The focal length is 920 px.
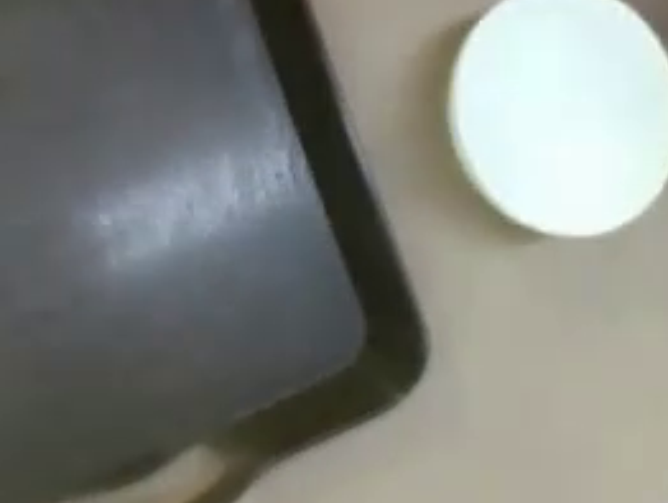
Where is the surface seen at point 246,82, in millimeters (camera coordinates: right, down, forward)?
(-39, -72, 399)

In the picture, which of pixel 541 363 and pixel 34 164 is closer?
pixel 34 164

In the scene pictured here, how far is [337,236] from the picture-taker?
0.410 meters

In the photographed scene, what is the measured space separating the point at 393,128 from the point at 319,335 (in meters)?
0.099

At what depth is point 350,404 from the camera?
0.398m

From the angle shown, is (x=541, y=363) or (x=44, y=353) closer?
(x=44, y=353)

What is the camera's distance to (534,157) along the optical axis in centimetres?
39.2

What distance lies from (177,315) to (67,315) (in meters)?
0.047

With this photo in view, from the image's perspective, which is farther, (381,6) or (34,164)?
(381,6)

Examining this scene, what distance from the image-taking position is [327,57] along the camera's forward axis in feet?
1.247

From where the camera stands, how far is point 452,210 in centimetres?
42.6

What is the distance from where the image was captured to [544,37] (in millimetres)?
388

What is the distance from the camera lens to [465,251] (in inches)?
16.82

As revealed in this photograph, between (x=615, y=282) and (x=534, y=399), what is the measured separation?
7.2cm

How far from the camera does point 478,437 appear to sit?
0.430 meters

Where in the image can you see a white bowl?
(562, 108)

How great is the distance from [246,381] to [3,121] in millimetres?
152

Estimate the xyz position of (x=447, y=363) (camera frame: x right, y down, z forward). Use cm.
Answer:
(5.2, 5.2, 42.6)
